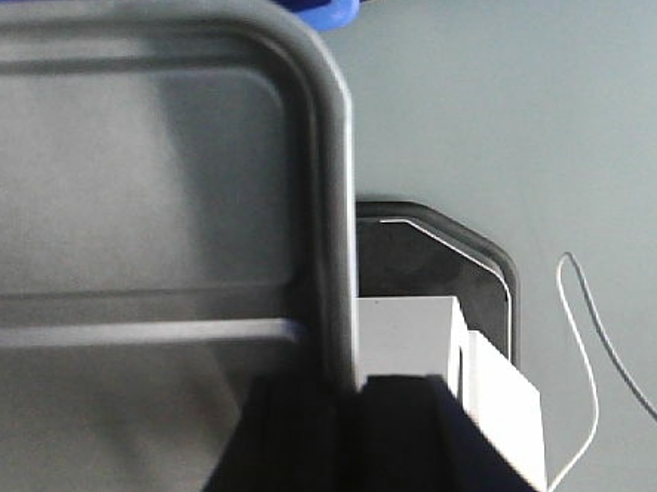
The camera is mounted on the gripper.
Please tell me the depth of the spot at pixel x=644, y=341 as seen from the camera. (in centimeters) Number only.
105
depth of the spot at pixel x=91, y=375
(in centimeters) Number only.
14
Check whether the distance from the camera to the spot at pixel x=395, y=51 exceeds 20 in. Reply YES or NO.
YES.
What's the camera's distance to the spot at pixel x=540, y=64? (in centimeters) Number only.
92
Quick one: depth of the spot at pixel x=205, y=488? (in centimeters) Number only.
9
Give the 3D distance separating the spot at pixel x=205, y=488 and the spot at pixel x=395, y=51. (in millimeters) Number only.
920
